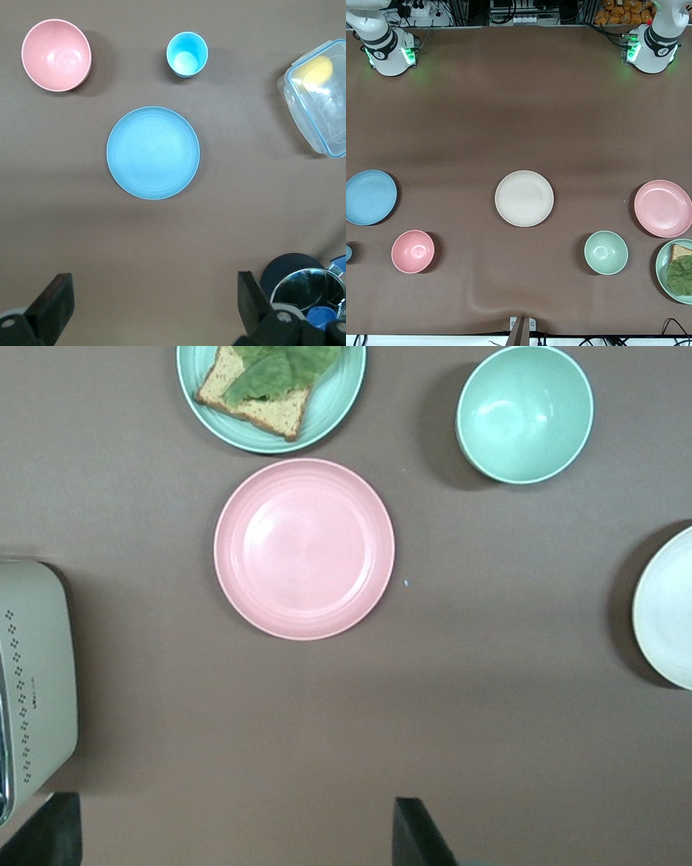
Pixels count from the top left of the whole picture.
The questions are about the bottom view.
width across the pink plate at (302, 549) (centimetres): 20
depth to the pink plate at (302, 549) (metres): 0.61
